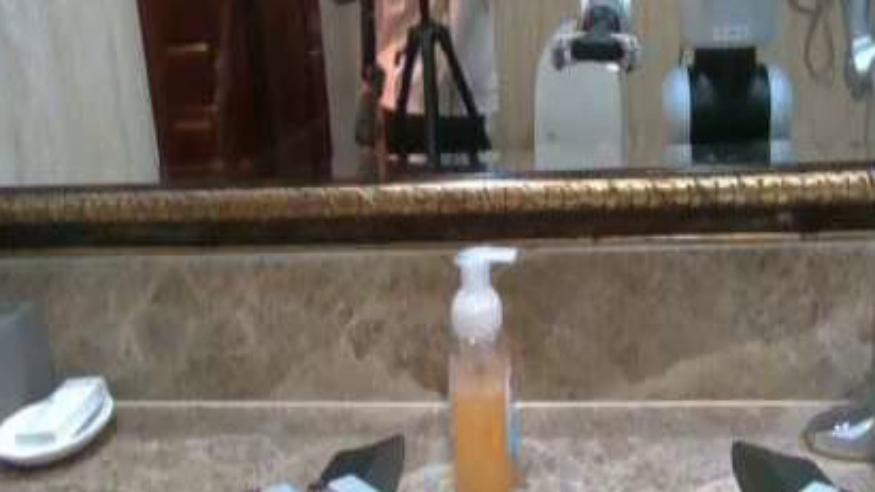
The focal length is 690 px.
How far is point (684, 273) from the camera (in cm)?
61.2
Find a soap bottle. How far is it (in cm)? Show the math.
Pixel: (480, 361)
Endpoints: (450, 378), (512, 378)
Span in the image = 512 - 450 = 62 px
Real span ≈ 4.8 cm
Depth = focal length × real span / span in the image = 690 × 4.8 / 62 = 53.4 cm
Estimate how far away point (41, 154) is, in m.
1.002
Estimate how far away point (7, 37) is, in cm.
95.0
